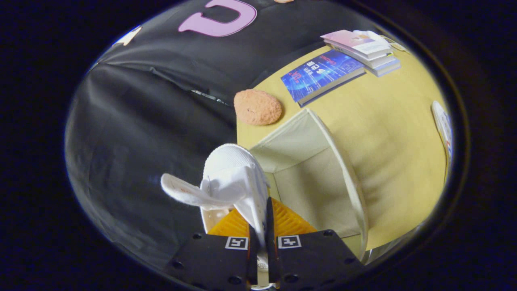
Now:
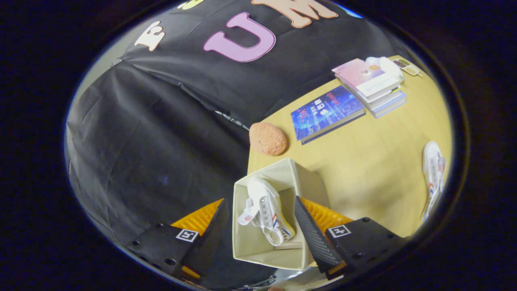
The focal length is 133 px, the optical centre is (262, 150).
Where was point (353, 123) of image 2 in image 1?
[355, 81]
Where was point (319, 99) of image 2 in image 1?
[311, 61]
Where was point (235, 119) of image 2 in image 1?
[216, 97]
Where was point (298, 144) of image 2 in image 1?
[295, 108]
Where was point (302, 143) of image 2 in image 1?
[300, 105]
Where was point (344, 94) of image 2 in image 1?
[338, 55]
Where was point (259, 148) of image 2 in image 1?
[248, 117]
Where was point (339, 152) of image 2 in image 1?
[349, 110]
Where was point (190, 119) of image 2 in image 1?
[165, 102]
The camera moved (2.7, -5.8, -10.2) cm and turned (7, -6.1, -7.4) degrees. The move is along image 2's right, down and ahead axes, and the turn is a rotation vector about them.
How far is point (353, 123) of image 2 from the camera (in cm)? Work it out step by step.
In image 1: (355, 81)
Lens distortion: too large to triangulate
Depth ≈ 35.5 cm
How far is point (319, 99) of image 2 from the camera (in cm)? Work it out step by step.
In image 1: (311, 61)
Lens distortion: too large to triangulate
Depth ≈ 47.1 cm
